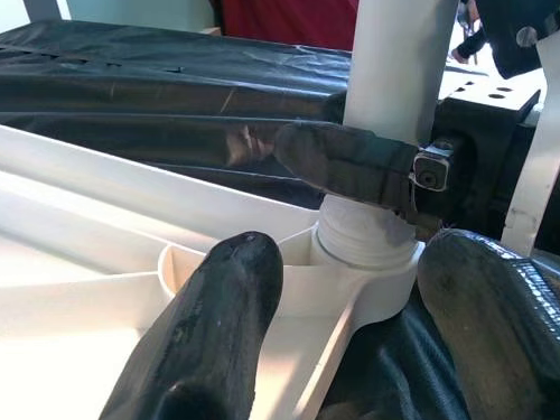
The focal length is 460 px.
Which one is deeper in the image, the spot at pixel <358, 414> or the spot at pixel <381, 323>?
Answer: That would be the spot at pixel <381, 323>.
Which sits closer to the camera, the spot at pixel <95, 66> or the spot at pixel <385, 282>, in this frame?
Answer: The spot at pixel <385, 282> is closer to the camera.
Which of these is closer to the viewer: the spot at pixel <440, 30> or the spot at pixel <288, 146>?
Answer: The spot at pixel <440, 30>, it seems.
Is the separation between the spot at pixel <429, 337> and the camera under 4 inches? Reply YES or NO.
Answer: NO
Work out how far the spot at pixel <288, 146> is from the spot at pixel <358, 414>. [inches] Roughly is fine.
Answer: About 4 inches apart.
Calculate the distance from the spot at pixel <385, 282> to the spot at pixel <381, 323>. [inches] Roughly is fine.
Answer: Close to 1 inch.
